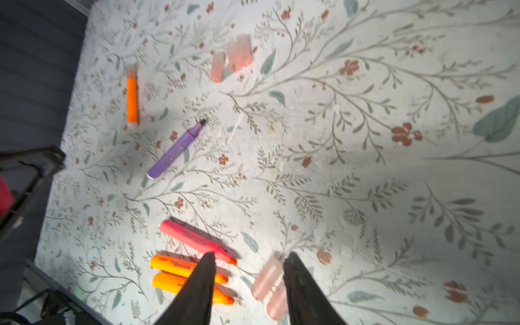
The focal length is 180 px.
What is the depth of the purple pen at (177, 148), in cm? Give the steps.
True size ~ 12.0 cm
Endpoints: (149, 177), (205, 120)
Size in pixels = sqrt((205 - 149)**2 + (177 - 120)**2) = 80 px
Depth = focal length * true size / size in pixels = 180 * 12.0 / 80 = 27.0 cm
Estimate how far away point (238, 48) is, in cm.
24.2
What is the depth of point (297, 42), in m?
0.206
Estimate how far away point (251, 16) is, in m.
0.245
